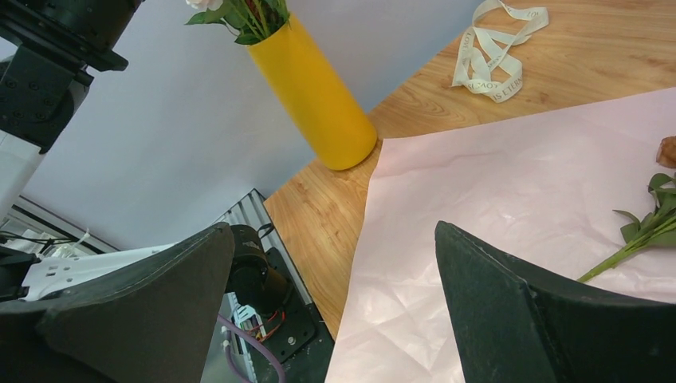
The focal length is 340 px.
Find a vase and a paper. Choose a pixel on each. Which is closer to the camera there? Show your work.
Vase: pixel (329, 119), depth ≈ 57.5 cm
Paper: pixel (527, 179), depth ≈ 44.4 cm
Depths: 44.4 < 57.5
Closer to the camera: paper
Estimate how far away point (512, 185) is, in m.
0.45
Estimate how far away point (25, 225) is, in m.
0.59
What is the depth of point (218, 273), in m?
0.13
